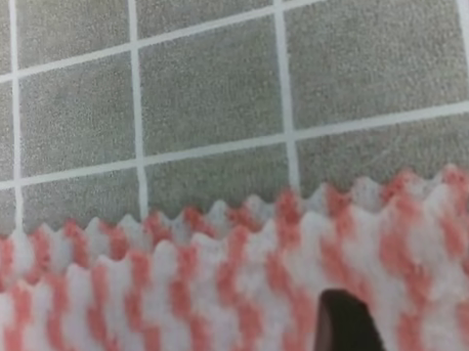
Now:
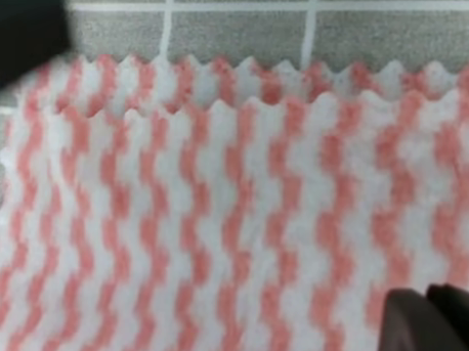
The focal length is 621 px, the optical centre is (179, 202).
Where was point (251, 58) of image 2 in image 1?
[96, 218]
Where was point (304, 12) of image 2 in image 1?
[134, 168]
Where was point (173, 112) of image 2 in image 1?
[34, 283]
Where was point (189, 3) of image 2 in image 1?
[35, 176]
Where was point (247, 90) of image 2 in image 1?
[98, 249]
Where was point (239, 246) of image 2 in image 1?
out of view
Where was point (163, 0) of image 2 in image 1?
[11, 177]
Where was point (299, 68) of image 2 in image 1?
[140, 220]
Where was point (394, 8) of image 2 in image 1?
[208, 153]
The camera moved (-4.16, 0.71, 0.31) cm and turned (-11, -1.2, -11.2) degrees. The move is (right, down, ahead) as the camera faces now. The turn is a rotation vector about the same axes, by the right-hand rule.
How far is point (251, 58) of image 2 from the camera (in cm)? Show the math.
In image 1: (96, 218)
Lens distortion: small
Corrected for the turn = (96, 218) rotated by (11, 1.2, 11.2) degrees = (118, 83)
Parallax in x = 118 - 251 = -133 px
Pixels from centre = 118 - 179 = -61 px
Depth = (focal length * move right - pixels from centre * move ahead) / parallax = (621 * (-4.16) - (-61) * 0.31) / (-133) = (-2583.36 - (-18.91)) / (-133) = -2564.45 / (-133) = 19.3 cm
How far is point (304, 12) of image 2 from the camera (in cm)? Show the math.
In image 1: (134, 168)
Lens distortion: small
Corrected for the turn = (134, 168) rotated by (11, 1.2, 11.2) degrees = (165, 39)
Parallax in x = 165 - 304 = -139 px
Pixels from centre = 165 - 179 = -14 px
Depth = (focal length * move right - pixels from centre * move ahead) / parallax = (621 * (-4.16) - (-14) * 0.31) / (-139) = (-2583.36 - (-4.34)) / (-139) = -2579.02 / (-139) = 18.6 cm
